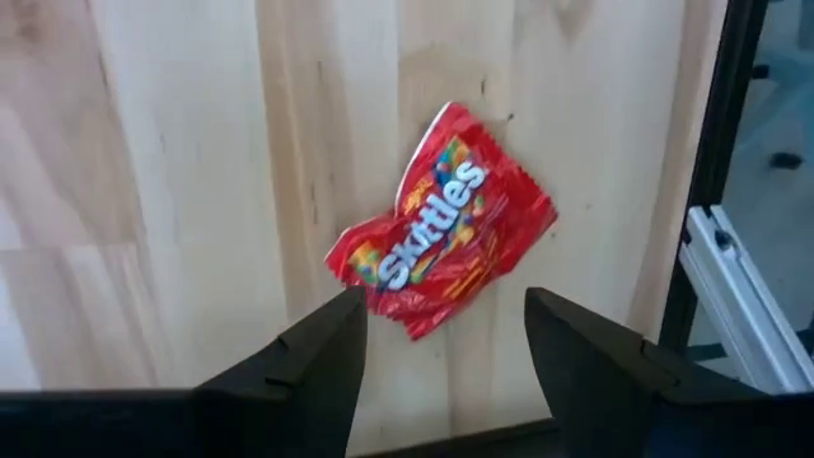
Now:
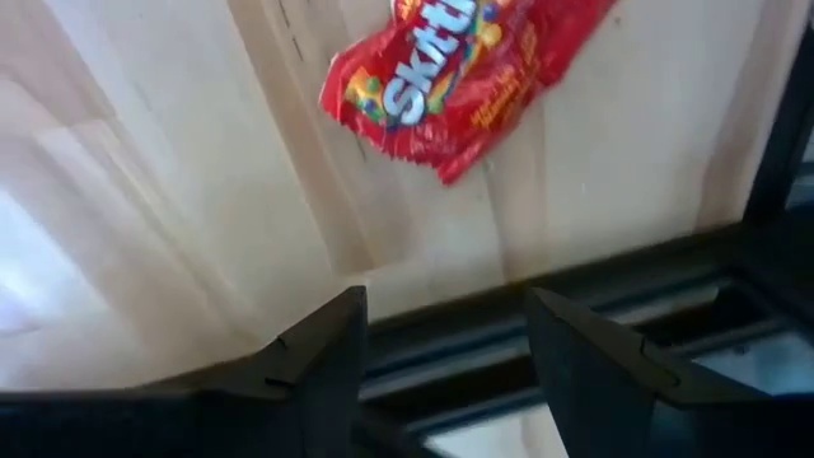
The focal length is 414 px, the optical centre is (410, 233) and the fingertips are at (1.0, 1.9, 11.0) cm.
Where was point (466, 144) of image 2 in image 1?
[435, 310]
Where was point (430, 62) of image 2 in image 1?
[418, 246]
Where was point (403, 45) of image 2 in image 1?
[401, 231]
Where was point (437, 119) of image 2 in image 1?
[416, 288]
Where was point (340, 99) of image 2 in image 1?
[344, 262]
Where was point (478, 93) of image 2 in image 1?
[451, 274]
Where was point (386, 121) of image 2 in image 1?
[376, 285]
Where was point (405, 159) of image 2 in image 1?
[384, 315]
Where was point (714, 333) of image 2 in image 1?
out of view
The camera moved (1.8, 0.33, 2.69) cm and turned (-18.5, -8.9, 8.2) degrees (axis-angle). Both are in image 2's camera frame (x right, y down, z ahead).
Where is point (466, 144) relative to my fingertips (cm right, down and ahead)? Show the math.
Same point in image 1: (435, 310)
Lens distortion: small
With the camera's turn undone = (435, 310) rotated by (18.5, 8.9, -8.2) degrees = (502, 166)
Parallax in x = 502 - 466 = 36 px
Pixels from centre = 502 - 410 = 92 px
Depth = (focal length * move right - pixels from centre * move ahead) / parallax = (414 * 1.8 - 92 * 2.69) / 36 = (745.2 - 247.48) / 36 = 497.72 / 36 = 13.8 cm
Right of the camera = (x - centre x) * depth / focal length = (466 - 410) * 13.8 / 414 = 1.9 cm
Down from the camera = (y - centre y) * depth / focal length = (144 - 233) * 13.8 / 414 = -3.0 cm
Offset = (right, down, depth) - fingertips = (1.9, -3.0, 13.8) - (1.0, 1.9, 11.0) = (0.9, -4.9, 2.8) cm
Between the fingers? no
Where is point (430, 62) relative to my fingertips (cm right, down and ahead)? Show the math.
Same point in image 1: (418, 246)
Lens distortion: small
With the camera's turn undone = (418, 246) rotated by (18.5, 8.9, -8.2) degrees = (477, 102)
Parallax in x = 477 - 430 = 47 px
Pixels from centre = 477 - 410 = 67 px
Depth = (focal length * move right - pixels from centre * move ahead) / parallax = (414 * 1.8 - 67 * 2.69) / 47 = (745.2 - 180.23) / 47 = 564.97 / 47 = 12.0 cm
Right of the camera = (x - centre x) * depth / focal length = (430 - 410) * 12.0 / 414 = 0.6 cm
Down from the camera = (y - centre y) * depth / focal length = (62 - 233) * 12.0 / 414 = -5.0 cm
Offset = (right, down, depth) - fingertips = (0.6, -5.0, 12.0) - (1.0, 1.9, 11.0) = (-0.4, -6.9, 1.0) cm
Between the fingers? no
